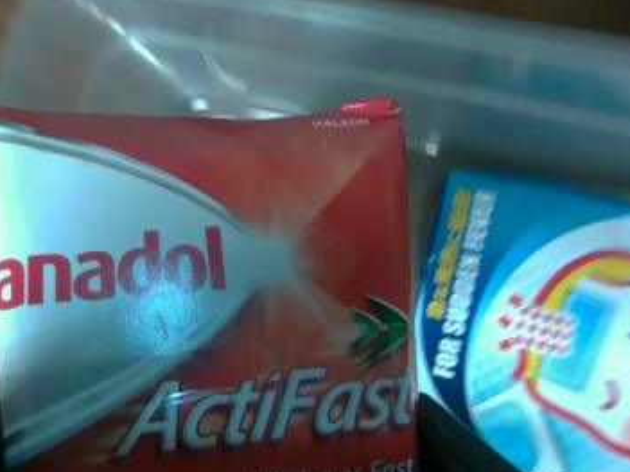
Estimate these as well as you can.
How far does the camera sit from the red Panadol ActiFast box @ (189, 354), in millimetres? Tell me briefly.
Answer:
Approximately 74 millimetres.
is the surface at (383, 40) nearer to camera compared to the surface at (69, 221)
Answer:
Nope
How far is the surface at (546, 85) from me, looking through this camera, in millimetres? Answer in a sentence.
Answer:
The surface at (546, 85) sits about 172 millimetres away.
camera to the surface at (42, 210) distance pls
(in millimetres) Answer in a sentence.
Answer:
The camera is 70 millimetres from the surface at (42, 210).
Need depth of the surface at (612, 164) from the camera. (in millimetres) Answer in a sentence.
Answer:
The surface at (612, 164) sits about 209 millimetres away.
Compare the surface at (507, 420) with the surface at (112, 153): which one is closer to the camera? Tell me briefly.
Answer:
The surface at (112, 153), by the look of it.
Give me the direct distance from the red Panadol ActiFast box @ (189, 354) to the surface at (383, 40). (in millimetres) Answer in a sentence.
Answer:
It's about 114 millimetres.
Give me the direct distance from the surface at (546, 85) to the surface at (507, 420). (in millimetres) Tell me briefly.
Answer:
Approximately 102 millimetres.
